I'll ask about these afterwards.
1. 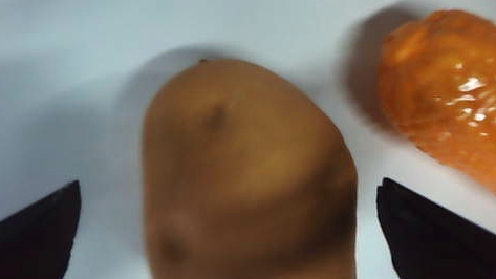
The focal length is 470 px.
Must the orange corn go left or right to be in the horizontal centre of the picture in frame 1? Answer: left
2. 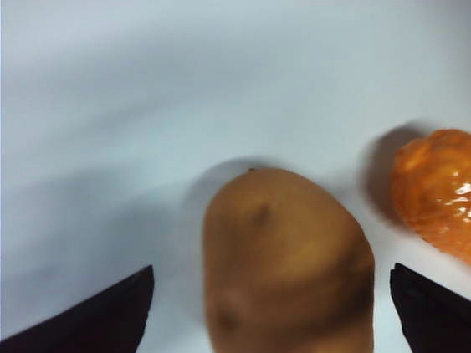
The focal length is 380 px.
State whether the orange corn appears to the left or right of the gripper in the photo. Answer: right
